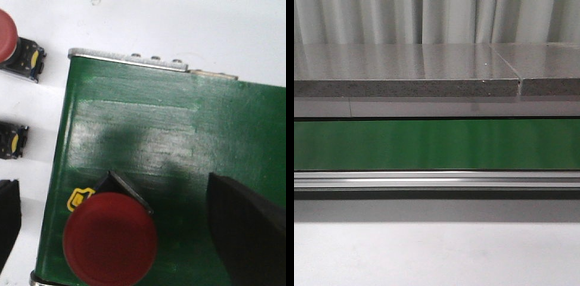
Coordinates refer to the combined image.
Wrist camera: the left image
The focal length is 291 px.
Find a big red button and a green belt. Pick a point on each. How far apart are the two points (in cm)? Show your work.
Big red button: pixel (110, 240), depth ≈ 12.0 cm
Green belt: pixel (189, 137), depth ≈ 19.0 cm
Difference across the image ≈ 6.5 cm
Depth difference = 19.0 - 12.0 = 7.0 cm
Straight-line distance = √(difference across the image² + depth difference²) = √(6.5² + 7.0²) = 9.6 cm
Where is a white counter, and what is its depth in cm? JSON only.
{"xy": [118, 24], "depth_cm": 26.6}
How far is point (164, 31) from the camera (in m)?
0.26
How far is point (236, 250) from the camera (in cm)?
9.2
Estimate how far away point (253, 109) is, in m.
0.19
